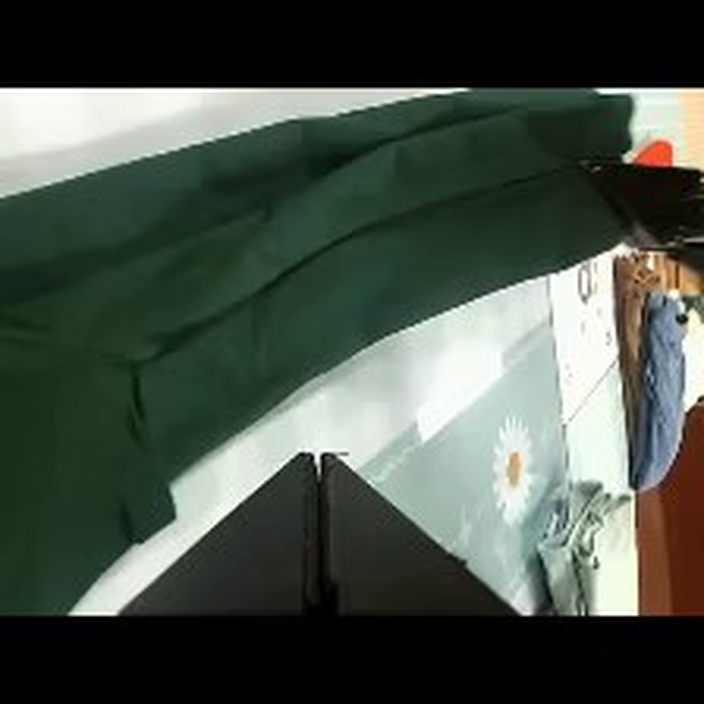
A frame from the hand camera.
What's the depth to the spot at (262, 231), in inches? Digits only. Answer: 16.7
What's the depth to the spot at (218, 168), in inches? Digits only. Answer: 15.9
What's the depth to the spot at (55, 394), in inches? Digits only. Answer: 12.9
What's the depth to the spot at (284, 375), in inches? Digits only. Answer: 17.4
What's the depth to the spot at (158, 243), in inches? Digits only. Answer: 14.7
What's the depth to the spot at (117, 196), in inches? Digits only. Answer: 13.8
